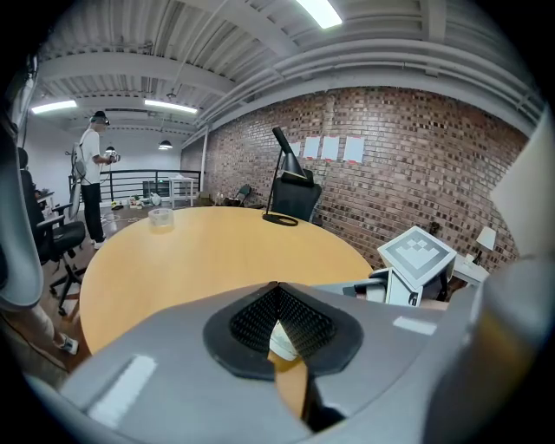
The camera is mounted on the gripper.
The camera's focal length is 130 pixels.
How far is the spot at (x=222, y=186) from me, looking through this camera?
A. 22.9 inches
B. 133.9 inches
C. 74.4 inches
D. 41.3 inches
B
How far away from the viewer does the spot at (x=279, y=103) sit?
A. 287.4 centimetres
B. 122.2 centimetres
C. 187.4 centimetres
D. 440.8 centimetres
C
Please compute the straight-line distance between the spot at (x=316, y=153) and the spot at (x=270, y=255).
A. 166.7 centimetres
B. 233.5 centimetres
A
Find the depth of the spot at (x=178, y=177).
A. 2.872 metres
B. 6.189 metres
A
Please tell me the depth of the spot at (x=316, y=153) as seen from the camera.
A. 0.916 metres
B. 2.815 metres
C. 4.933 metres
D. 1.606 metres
D
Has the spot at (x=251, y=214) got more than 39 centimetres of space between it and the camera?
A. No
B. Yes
B
